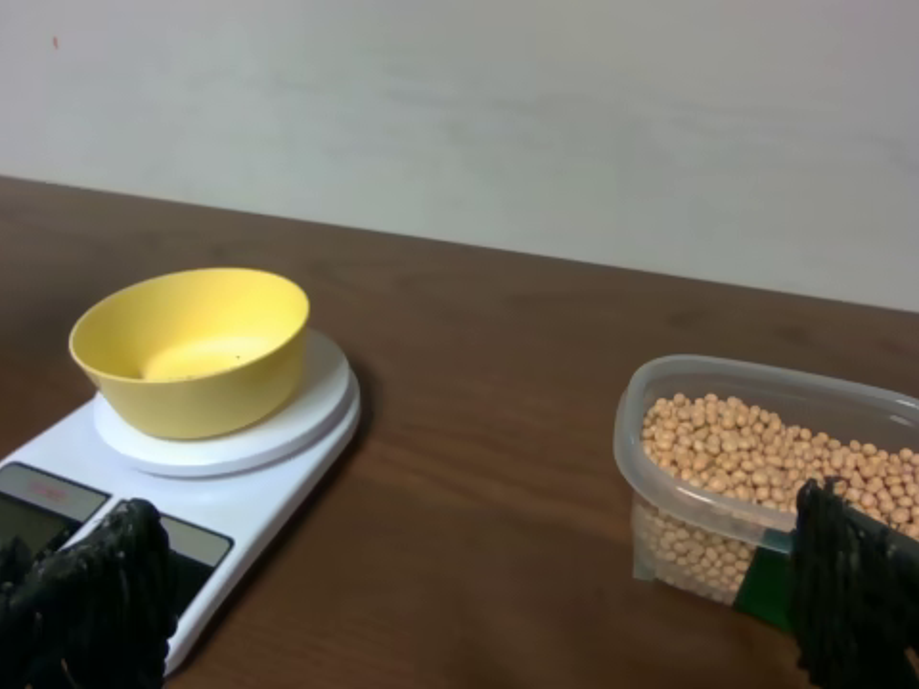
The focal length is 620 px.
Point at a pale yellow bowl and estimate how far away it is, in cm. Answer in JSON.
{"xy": [188, 345], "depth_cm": 36.8}
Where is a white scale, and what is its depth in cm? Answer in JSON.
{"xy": [226, 485], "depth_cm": 30.7}
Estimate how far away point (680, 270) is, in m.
0.581
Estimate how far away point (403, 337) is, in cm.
48.1
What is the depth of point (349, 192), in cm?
64.8
